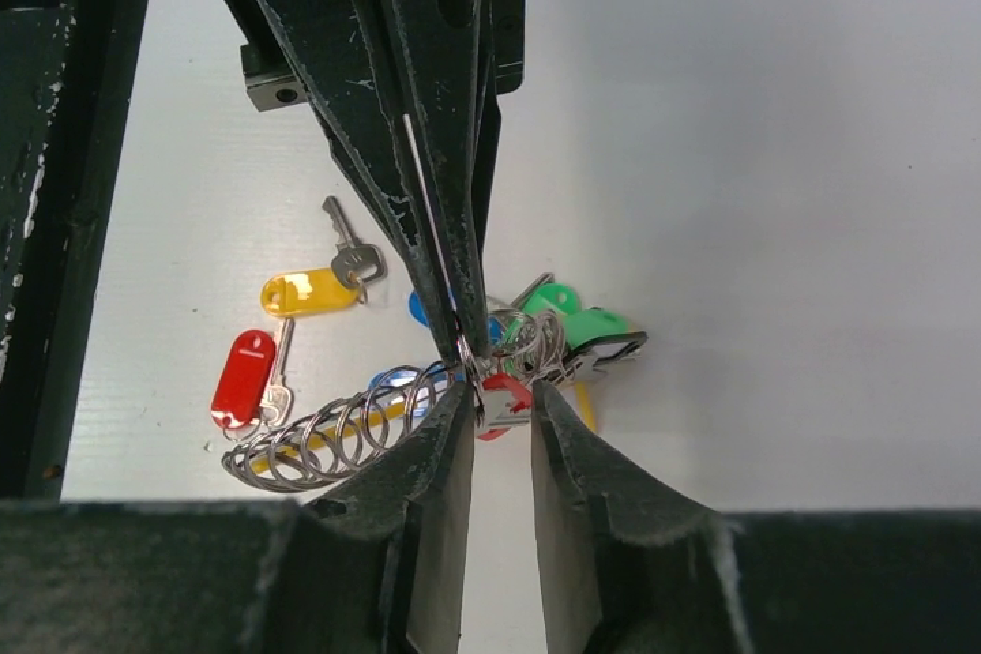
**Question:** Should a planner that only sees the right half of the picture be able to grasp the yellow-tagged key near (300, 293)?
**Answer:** No

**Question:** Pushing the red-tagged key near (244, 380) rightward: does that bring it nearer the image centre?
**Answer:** Yes

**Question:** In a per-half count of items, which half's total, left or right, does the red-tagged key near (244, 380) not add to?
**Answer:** Right

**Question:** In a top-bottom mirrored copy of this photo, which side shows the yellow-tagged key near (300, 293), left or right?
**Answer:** Left

